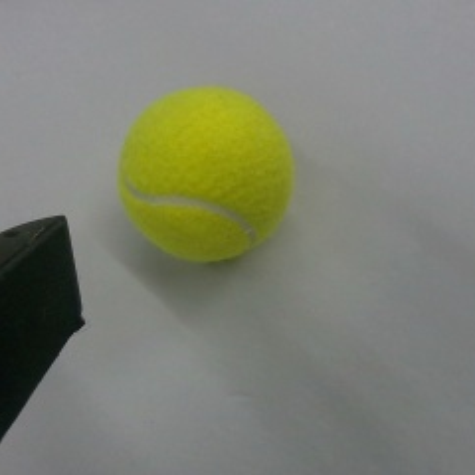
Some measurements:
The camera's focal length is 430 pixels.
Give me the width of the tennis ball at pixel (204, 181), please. 6.1 centimetres
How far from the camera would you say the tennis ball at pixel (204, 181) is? 13.7 centimetres
